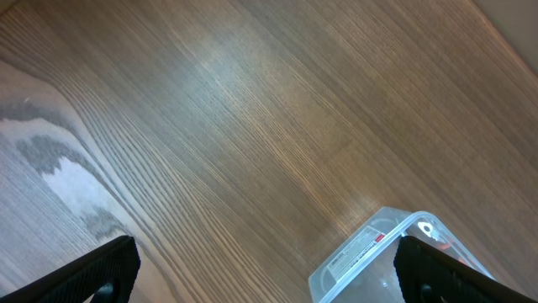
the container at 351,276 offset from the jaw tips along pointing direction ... 13.7 cm.
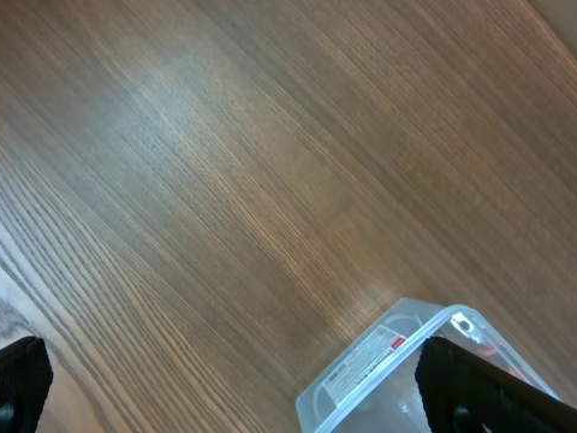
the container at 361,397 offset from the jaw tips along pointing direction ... 13.7 cm.
